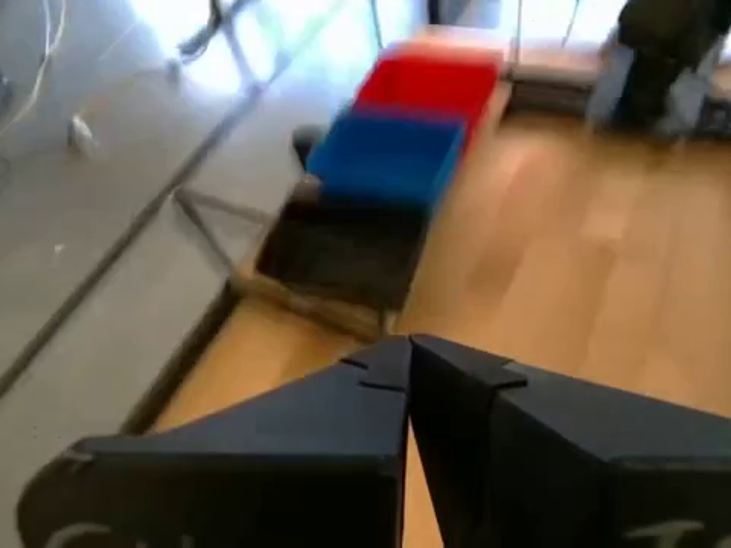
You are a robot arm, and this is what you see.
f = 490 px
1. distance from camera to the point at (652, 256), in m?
0.565
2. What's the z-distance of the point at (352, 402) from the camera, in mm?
61
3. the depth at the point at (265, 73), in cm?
243.7
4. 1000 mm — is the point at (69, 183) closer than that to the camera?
No.
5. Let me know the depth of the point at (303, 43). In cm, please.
255.3
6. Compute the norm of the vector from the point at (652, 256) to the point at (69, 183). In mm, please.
2345
